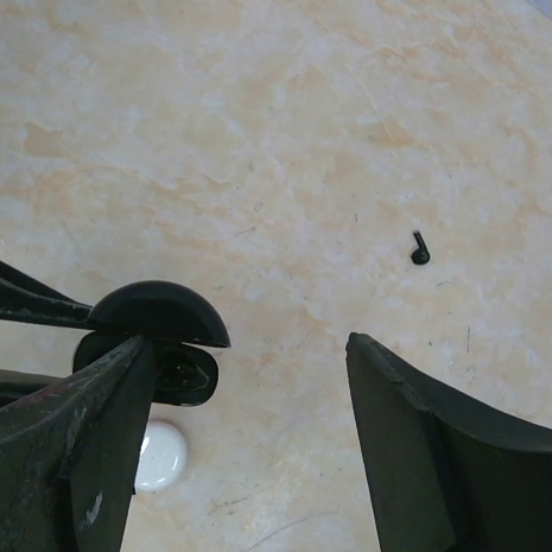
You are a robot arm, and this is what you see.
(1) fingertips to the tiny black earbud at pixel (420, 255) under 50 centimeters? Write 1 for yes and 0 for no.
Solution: 1
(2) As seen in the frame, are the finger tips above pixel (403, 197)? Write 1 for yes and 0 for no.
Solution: 0
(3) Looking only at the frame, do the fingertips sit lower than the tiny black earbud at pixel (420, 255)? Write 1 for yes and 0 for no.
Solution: 1
